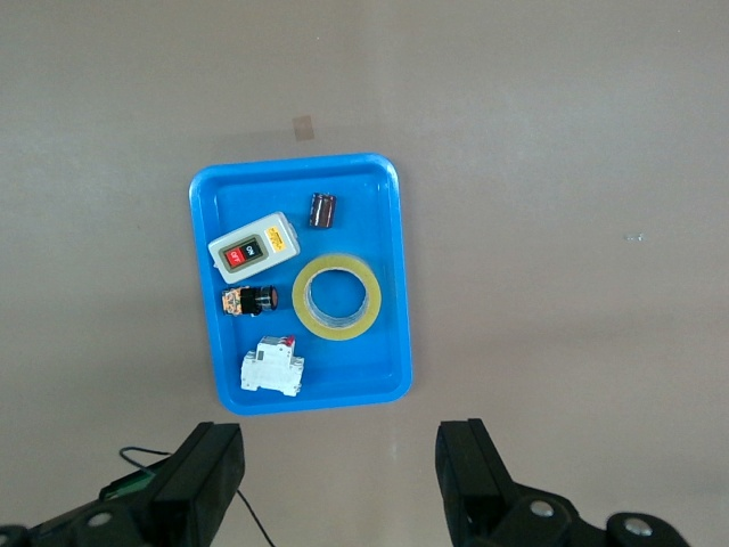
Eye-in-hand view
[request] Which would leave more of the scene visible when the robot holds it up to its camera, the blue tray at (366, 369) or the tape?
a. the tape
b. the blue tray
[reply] a
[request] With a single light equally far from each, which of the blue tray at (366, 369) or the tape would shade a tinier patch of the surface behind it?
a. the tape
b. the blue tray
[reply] a
